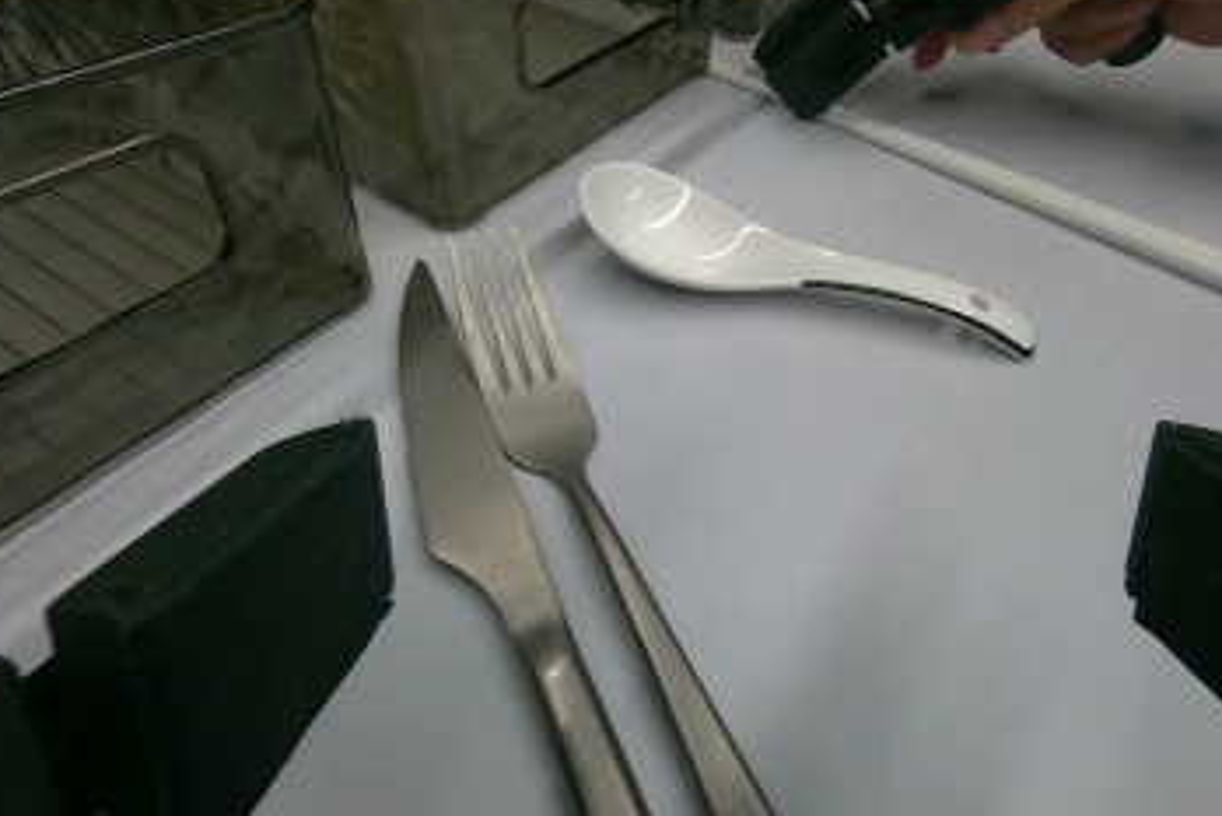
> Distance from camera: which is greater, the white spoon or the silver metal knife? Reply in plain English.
The white spoon is further.
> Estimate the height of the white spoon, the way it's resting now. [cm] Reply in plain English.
Its top is 2.1 centimetres up.
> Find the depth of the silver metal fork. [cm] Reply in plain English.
18.4 centimetres, roughly.
